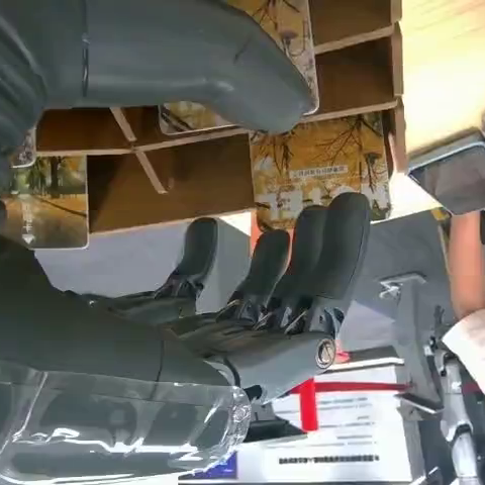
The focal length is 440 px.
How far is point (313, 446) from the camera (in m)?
5.16
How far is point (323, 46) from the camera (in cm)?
14.7
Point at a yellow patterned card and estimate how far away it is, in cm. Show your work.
Location: (316, 162)
Edges: (252, 178), (387, 165)
Size in pixels = sqrt((387 - 252)^2 + (178 - 165)^2) = 136 px
True size ≈ 5.7 cm
Depth = focal length * true size / size in pixels = 440 * 5.7 / 136 = 18.4 cm
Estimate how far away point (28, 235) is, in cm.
19.4
